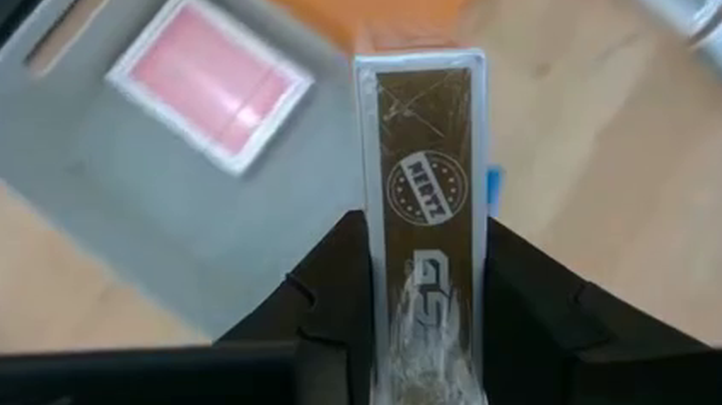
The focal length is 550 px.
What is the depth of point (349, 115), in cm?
30.8
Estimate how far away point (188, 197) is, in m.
0.300
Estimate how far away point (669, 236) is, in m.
0.317
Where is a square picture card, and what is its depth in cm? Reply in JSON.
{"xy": [424, 146], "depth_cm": 8.0}
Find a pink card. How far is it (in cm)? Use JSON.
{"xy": [212, 77], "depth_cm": 29.3}
